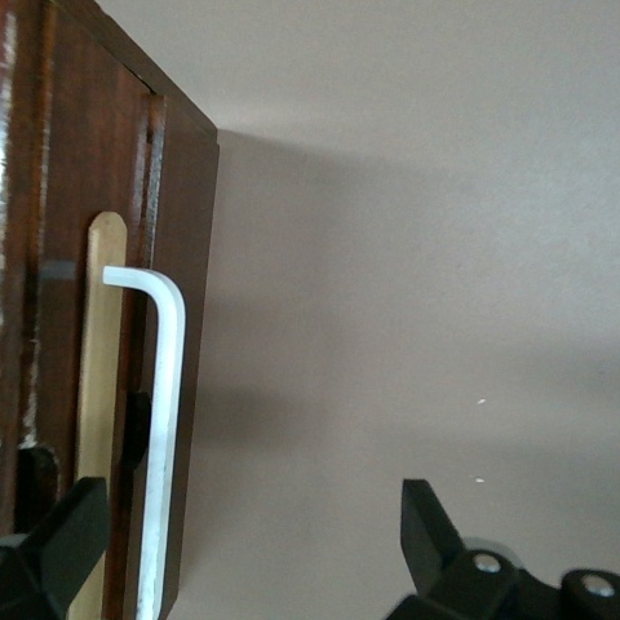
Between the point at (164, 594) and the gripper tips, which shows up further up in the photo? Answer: The gripper tips.
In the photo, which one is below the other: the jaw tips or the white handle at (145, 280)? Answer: The jaw tips.
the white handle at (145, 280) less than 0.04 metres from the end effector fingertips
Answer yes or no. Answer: No.
